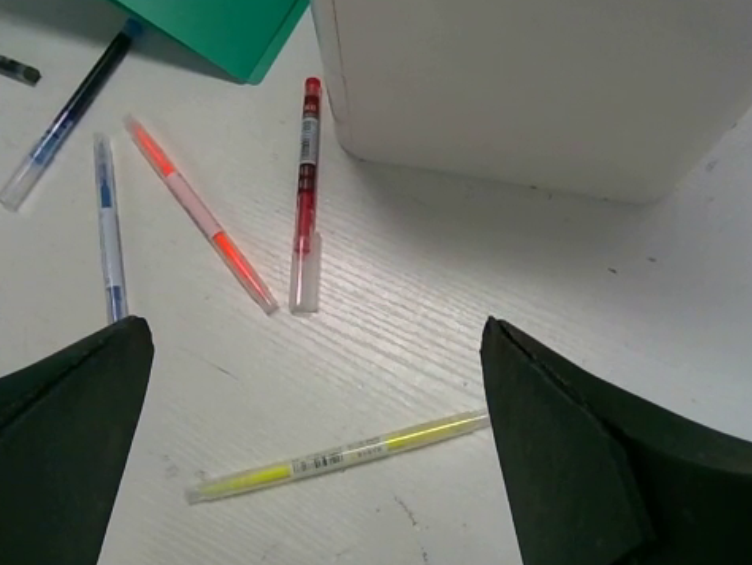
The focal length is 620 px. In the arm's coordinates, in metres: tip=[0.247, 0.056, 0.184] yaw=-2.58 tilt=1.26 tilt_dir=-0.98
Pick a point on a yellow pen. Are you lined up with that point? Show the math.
Yellow pen: at (427, 434)
Spot straight below the gripper: (356, 423)
Offset right in the picture ≈ 0.035 m
Offset up in the picture ≈ -0.005 m
Picture right, in the arm's axes = (cos(yaw), sin(yaw)) = (cos(-2.58), sin(-2.58)) = (-0.846, -0.533)
Picture up, in the arm's axes = (-sin(yaw), cos(yaw)) = (0.533, -0.846)
Move = offset right · picture right + offset up · picture up = 0.035 · (-0.846, -0.533) + (-0.005) · (0.533, -0.846) = (-0.032, -0.014) m
Goal = tip + move = (0.247, 0.056) + (-0.032, -0.014) = (0.215, 0.042) m
Distance to move = √((-0.032)² + (-0.014)²) = 0.035 m
Lined up (within 0.02 m)? 0.035 ≥ 0.02, so no
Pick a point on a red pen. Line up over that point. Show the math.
Red pen: at (303, 295)
Spot straight below the gripper: (356, 423)
Offset right in the picture ≈ -0.028 m
Offset up in the picture ≈ 0.066 m
Picture right, in the arm's axes = (cos(yaw), sin(yaw)) = (cos(-2.58), sin(-2.58)) = (-0.846, -0.533)
Picture up, in the arm's axes = (-sin(yaw), cos(yaw)) = (0.533, -0.846)
Move = offset right · picture right + offset up · picture up = -0.028 · (-0.846, -0.533) + 0.066 · (0.533, -0.846) = (0.059, -0.041) m
Goal = tip + move = (0.247, 0.056) + (0.059, -0.041) = (0.306, 0.015) m
Distance to move = √(0.059² + (-0.041)²) = 0.072 m
Lined up already (within 0.02 m)? 0.072 ≥ 0.02, so no
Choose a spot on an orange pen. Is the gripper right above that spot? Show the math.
Orange pen: at (145, 143)
Spot straight below the gripper: (356, 423)
Offset right in the picture ≈ -0.126 m
Offset up in the picture ≈ 0.163 m
Picture right, in the arm's axes = (cos(yaw), sin(yaw)) = (cos(-2.58), sin(-2.58)) = (-0.846, -0.533)
Picture up, in the arm's axes = (-sin(yaw), cos(yaw)) = (0.533, -0.846)
Move = offset right · picture right + offset up · picture up = -0.126 · (-0.846, -0.533) + 0.163 · (0.533, -0.846) = (0.193, -0.071) m
Goal = tip + move = (0.247, 0.056) + (0.193, -0.071) = (0.440, -0.015) m
Distance to move = √(0.193² + (-0.071)²) = 0.206 m
Lined up (within 0.02 m)? 0.206 ≥ 0.02, so no
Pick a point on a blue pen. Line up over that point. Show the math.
Blue pen: at (26, 176)
Spot straight below the gripper: (356, 423)
Offset right in the picture ≈ -0.199 m
Offset up in the picture ≈ 0.145 m
Picture right, in the arm's axes = (cos(yaw), sin(yaw)) = (cos(-2.58), sin(-2.58)) = (-0.846, -0.533)
Picture up, in the arm's axes = (-sin(yaw), cos(yaw)) = (0.533, -0.846)
Move = offset right · picture right + offset up · picture up = -0.199 · (-0.846, -0.533) + 0.145 · (0.533, -0.846) = (0.246, -0.017) m
Goal = tip + move = (0.247, 0.056) + (0.246, -0.017) = (0.493, 0.039) m
Distance to move = √(0.246² + (-0.017)²) = 0.247 m
Lined up already (within 0.02 m)? 0.247 ≥ 0.02, so no
